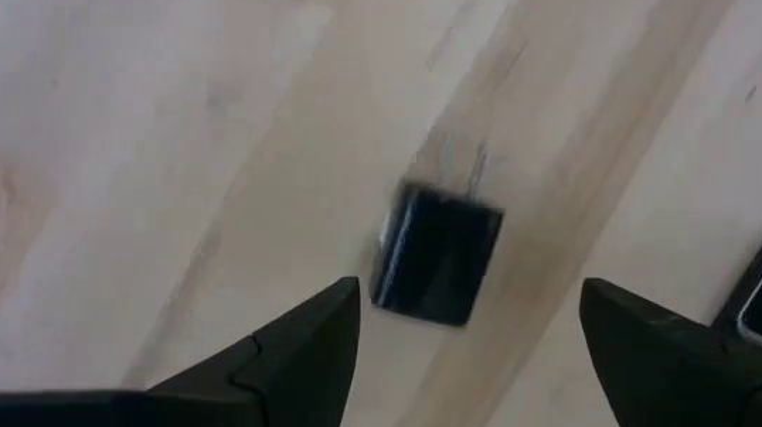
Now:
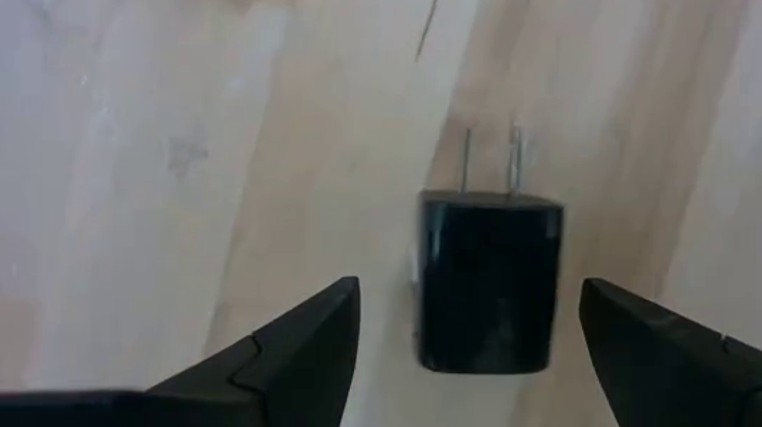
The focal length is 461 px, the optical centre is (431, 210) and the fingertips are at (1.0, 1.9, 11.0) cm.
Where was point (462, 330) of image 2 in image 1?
[409, 286]
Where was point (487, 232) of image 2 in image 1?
[446, 216]
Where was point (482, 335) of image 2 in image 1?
[424, 290]
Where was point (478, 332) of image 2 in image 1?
[422, 287]
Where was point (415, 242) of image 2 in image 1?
[389, 214]
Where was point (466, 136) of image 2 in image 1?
[446, 141]
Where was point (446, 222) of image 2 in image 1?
[419, 202]
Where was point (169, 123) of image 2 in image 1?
[215, 73]
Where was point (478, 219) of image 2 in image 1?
[442, 205]
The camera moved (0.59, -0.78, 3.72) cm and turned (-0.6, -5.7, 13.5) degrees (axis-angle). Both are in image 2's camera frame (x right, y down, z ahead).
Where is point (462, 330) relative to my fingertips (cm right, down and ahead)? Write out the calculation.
Same point in image 1: (409, 286)
Lens distortion: small
Corrected for the turn = (409, 286) rotated by (0.6, 5.7, -13.5) degrees = (472, 279)
Shift in y = 279 − 330 = -51 px
Pixels from centre = 279 − 210 = 69 px
Depth = (focal length × move down − pixels from centre × move ahead) / shift = (461 × (-0.78) − 69 × 3.72) / (-51) = (-359.58 − 256.68) / (-51) = -616.26 / (-51) = 12.1 cm
Right of the camera = (x − centre x) × depth / focal length = (462 − 431) × 12.1 / 461 = 0.8 cm
Down from the camera = (y − centre y) × depth / focal length = (330 − 210) × 12.1 / 461 = 3.1 cm
From the fingertips = (right, down, depth) − fingertips = (0.8, 3.1, 12.1) − (1.0, 1.9, 11.0) = (-0.2, 1.2, 1.1) cm
Between the fingers? maybe
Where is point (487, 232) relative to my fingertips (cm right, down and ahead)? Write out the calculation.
Same point in image 1: (446, 216)
Lens distortion: small
Corrected for the turn = (446, 216) rotated by (0.6, 5.7, -13.5) degrees = (492, 202)
Shift in y = 202 − 232 = -30 px
Pixels from centre = 202 − 210 = -8 px
Depth = (focal length × move down − pixels from centre × move ahead) / shift = (461 × (-0.78) − (-8) × 3.72) / (-30) = (-359.58 − (-29.76)) / (-30) = -329.82 / (-30) = 11.0 cm
Right of the camera = (x − centre x) × depth / focal length = (487 − 431) × 11.0 / 461 = 1.3 cm
Down from the camera = (y − centre y) × depth / focal length = (232 − 210) × 11.0 / 461 = 0.5 cm
From the fingertips = (right, down, depth) − fingertips = (1.3, 0.5, 11.0) − (1.0, 1.9, 11.0) = (0.3, -1.4, 0.0) cm
Between the fingers? maybe
